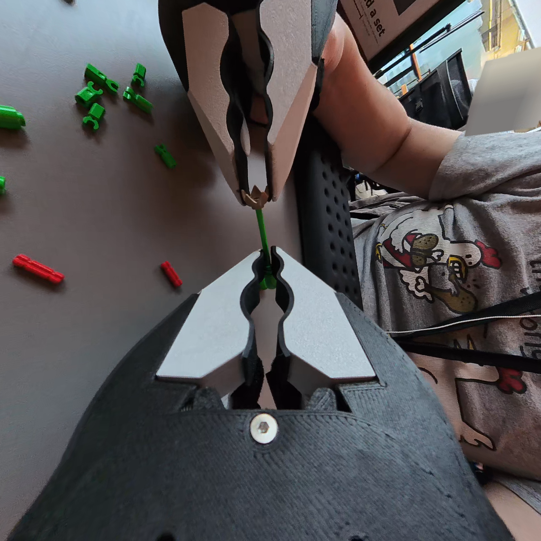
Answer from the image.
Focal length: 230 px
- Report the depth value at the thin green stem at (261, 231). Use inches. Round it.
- Around 5 inches.
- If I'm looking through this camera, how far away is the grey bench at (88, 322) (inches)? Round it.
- Its depth is about 4 inches.
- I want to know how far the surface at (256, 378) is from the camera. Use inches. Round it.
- Roughly 6 inches.
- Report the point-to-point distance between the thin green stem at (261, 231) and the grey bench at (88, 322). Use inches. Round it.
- 4 inches
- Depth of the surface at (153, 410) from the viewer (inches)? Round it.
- Somewhere near 2 inches.
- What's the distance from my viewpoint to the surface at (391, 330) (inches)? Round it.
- Estimated at 12 inches.
